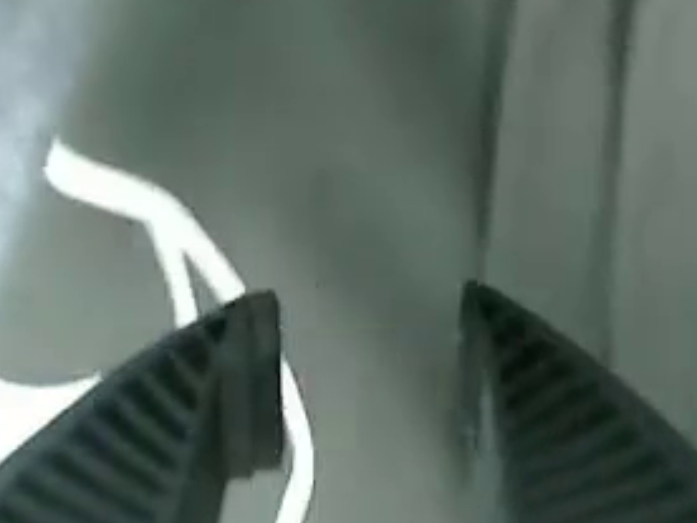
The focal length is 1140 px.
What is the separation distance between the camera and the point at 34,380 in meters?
0.194

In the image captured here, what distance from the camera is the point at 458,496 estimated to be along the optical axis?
17.7cm

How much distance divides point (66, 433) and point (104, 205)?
3.23 inches

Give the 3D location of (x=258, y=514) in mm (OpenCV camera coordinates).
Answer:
(-14, 40, 187)

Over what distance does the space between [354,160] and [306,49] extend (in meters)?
0.018

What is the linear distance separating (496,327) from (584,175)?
0.156 feet

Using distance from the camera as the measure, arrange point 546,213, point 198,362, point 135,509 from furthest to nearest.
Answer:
point 546,213, point 198,362, point 135,509

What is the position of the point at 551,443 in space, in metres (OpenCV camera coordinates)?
(0.018, 0.016, 0.105)

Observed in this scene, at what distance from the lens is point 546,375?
116mm

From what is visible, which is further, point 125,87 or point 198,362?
point 125,87

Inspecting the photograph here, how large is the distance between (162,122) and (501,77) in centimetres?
5.4

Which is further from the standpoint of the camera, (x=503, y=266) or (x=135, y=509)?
(x=503, y=266)

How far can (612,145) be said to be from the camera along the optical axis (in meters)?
0.163

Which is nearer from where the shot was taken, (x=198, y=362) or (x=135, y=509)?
(x=135, y=509)

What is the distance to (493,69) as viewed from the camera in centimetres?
16.4

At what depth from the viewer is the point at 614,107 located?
16.2 centimetres

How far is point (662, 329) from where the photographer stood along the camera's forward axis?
168mm

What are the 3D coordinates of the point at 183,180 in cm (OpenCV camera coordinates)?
(-2.6, -1.3, 17.9)

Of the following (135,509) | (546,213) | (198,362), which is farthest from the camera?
(546,213)

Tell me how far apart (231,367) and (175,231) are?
0.065 m

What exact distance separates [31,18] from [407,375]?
82 millimetres

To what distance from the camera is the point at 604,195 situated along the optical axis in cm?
16.5

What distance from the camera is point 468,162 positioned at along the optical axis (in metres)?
0.168
